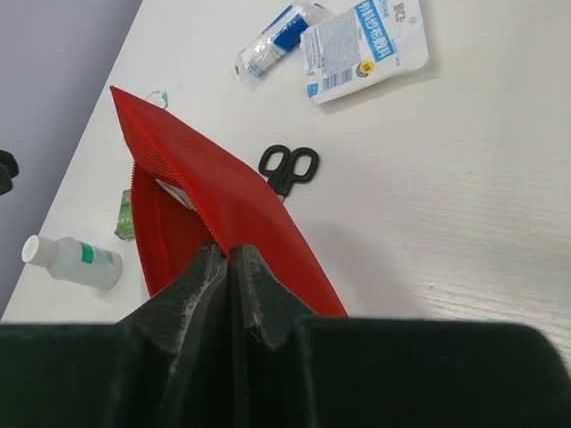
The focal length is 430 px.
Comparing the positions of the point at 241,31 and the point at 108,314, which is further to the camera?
the point at 241,31

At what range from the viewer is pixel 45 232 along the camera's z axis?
590mm

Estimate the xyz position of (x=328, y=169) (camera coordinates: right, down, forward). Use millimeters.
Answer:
(36, -38, 375)

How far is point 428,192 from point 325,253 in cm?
8.9

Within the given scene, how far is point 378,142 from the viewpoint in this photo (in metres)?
0.359

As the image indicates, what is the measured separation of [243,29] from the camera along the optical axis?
0.510m

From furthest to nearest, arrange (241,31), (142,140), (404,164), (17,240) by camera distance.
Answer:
(17,240)
(241,31)
(404,164)
(142,140)

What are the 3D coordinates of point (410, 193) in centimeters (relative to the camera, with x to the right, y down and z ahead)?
(9.1, -1.5, 33.0)

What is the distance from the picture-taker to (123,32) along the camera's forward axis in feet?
2.373

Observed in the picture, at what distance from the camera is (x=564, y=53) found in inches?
12.19

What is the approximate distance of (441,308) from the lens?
0.958 feet

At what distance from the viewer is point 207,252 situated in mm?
132

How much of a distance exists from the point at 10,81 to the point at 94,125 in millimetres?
134

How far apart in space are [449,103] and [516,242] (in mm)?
117

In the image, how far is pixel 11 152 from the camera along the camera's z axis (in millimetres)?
599

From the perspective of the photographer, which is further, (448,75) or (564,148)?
(448,75)

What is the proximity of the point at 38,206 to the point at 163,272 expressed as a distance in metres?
0.557

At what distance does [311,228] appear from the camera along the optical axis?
363 millimetres

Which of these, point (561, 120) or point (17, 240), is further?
point (17, 240)

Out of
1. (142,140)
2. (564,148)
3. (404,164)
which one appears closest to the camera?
(142,140)

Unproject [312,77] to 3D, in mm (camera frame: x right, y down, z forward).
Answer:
(24, -127, 401)

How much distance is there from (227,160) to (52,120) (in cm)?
57.3

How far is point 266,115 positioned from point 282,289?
0.355m
